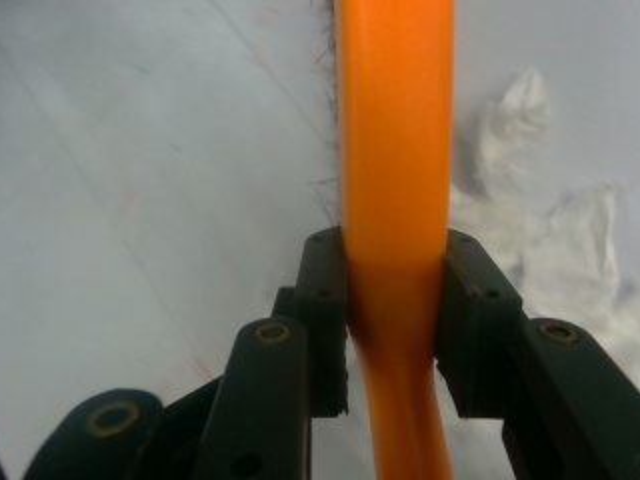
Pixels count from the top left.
Q: Does the orange handle @ x=393, y=181 fall at a range of less than 20cm from the camera?
A: Yep.
Q: In this picture, how far from the camera is point x=617, y=345, in centimeters? Leave out the unit.
A: 13.3
Q: Is point x=405, y=125 further back in the scene than point x=53, y=233?
A: Nope.
Q: what is the distance from camera to point x=127, y=39 minus the distance to point x=635, y=83
[centimeters] Leave out the unit.
A: 6.0
Q: What's the depth to point x=265, y=349, in centimeters? Leave out the unit.
A: 6.8
Q: How far away does point x=427, y=359 sit from the point where this was shot, in centimeters? Leave out the unit.
A: 9.3
Q: How far is point x=127, y=39 located from the orange handle @ x=393, y=181, in centimeters? Leave out the unit.
A: 16.7
